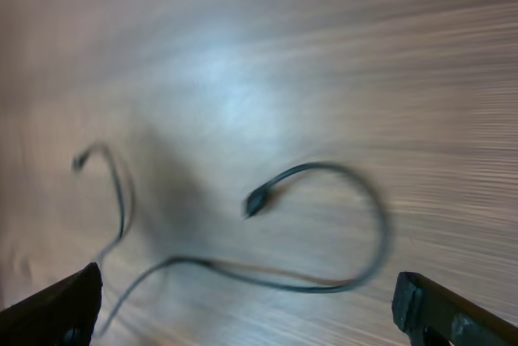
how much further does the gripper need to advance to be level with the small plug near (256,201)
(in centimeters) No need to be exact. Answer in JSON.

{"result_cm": 22}

